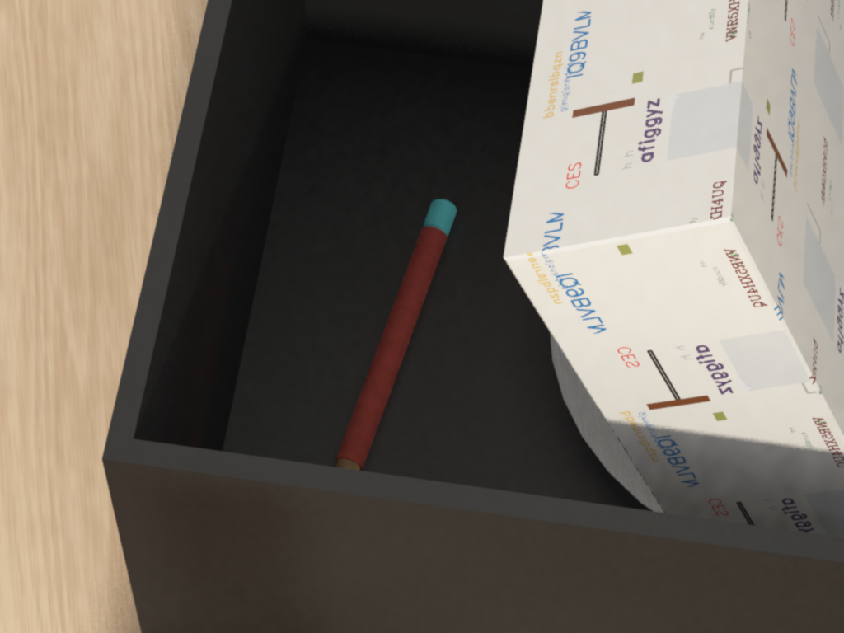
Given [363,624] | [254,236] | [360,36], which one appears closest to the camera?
[363,624]

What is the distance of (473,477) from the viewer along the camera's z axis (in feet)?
2.560

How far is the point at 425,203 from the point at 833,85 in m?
0.199

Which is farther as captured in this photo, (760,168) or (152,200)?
(152,200)

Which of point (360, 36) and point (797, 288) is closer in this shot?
point (797, 288)

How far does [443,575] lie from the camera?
2.071 feet

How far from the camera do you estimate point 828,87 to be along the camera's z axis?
2.186 feet

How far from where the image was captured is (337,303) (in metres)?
0.811

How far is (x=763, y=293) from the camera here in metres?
0.578

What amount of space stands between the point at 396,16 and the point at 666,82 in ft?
0.857

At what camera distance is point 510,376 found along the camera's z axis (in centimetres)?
79.9

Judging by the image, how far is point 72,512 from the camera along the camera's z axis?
0.774 metres

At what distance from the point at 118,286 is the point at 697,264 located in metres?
0.298

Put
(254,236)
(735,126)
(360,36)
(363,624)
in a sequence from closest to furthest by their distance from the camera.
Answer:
(735,126) → (363,624) → (254,236) → (360,36)

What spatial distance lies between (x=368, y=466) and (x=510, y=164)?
0.425ft

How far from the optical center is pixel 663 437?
24.88 inches

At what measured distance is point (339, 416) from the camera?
79.0 centimetres

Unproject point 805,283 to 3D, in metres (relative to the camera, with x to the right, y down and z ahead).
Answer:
(0.100, -0.009, 0.611)

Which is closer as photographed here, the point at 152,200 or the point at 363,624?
the point at 363,624

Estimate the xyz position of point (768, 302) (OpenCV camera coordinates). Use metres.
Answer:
(0.086, -0.004, 0.581)

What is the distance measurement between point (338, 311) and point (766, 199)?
250 mm

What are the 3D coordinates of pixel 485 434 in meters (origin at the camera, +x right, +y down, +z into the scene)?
(0.021, 0.040, 0.788)

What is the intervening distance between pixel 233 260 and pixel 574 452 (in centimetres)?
13.4
